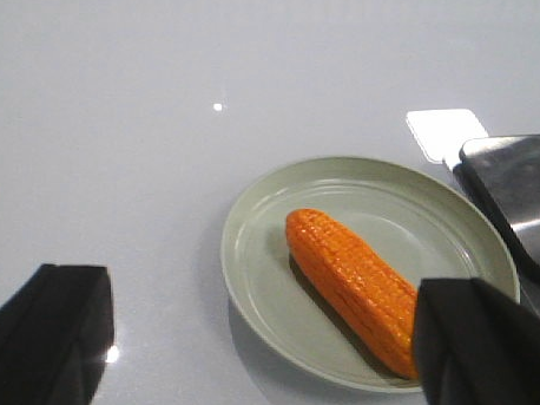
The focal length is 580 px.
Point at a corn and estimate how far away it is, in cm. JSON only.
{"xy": [374, 299], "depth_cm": 34.1}
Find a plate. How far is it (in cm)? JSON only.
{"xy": [421, 226], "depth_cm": 43.8}
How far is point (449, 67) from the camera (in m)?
0.630
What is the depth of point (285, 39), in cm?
64.7
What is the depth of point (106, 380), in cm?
33.9
